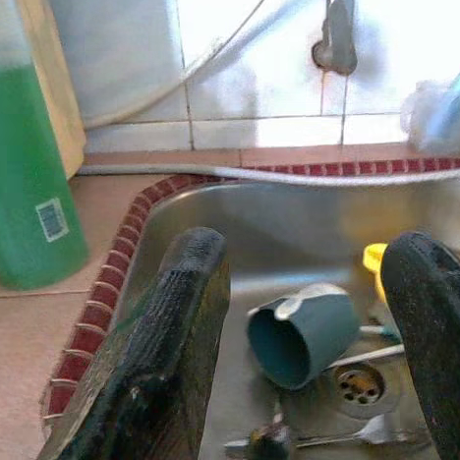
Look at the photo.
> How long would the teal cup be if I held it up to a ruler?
Approximately 4.4 inches.
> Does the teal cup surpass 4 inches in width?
No.
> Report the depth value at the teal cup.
Approximately 13.6 inches.
